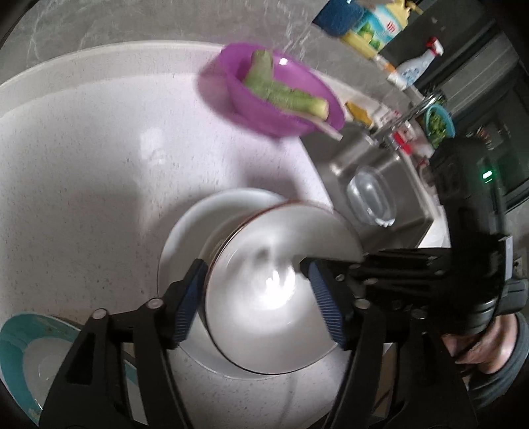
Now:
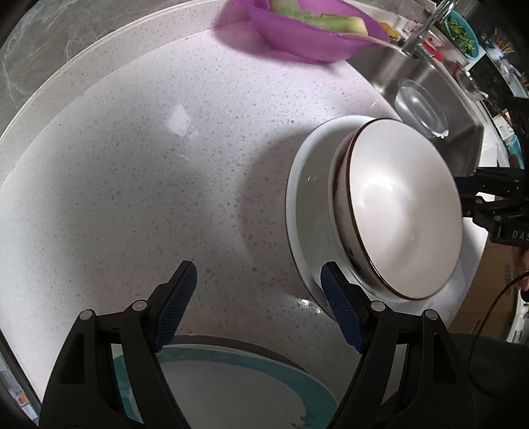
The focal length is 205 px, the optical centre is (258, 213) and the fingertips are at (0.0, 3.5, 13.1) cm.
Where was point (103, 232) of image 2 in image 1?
[43, 214]
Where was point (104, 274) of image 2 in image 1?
[33, 249]
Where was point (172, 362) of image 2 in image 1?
[61, 340]
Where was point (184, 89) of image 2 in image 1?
[147, 122]
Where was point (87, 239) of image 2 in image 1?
[29, 213]
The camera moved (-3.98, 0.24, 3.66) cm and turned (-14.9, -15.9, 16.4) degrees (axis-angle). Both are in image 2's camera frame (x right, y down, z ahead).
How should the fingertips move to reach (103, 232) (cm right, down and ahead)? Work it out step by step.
Same point in image 1: (43, 214)
Lens distortion: too large to triangulate
Estimated depth ≈ 16.4 cm
Right of the camera ≈ -15.8 cm
Down from the camera ≈ 2.0 cm
From the fingertips = (right, down, depth) − fingertips = (-15.8, 2.0, 16.4) − (0.0, 3.5, 13.1) = (-15.8, -1.5, 3.3) cm
Is that point where the fingertips would close? no
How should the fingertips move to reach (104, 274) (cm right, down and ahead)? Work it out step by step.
Same point in image 1: (33, 249)
Lens distortion: too large to triangulate
Estimated depth ≈ 15.6 cm
Right of the camera ≈ -15.5 cm
Down from the camera ≈ 6.2 cm
From the fingertips = (right, down, depth) − fingertips = (-15.5, 6.2, 15.6) − (0.0, 3.5, 13.1) = (-15.5, 2.7, 2.5) cm
Is that point where the fingertips would close? no
